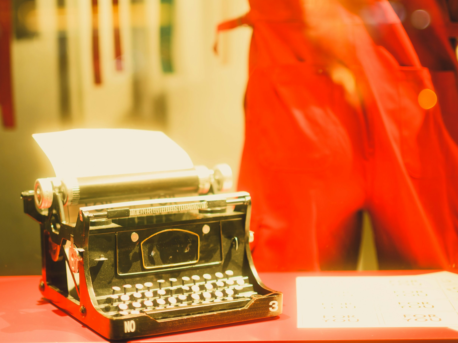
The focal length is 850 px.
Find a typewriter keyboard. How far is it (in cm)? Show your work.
Location: (177, 295)
Edges: (97, 302), (252, 286)
Size in the image = sqrt((252 - 97)^2 + (302 - 286)^2) = 156 px
True size ≈ 22.9 cm
Distance from the camera = focal length * true size / size in the image = 850 * 22.9 / 156 = 124.8 cm
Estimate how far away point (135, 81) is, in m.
1.758
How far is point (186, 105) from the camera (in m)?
1.772
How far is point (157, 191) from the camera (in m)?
1.377
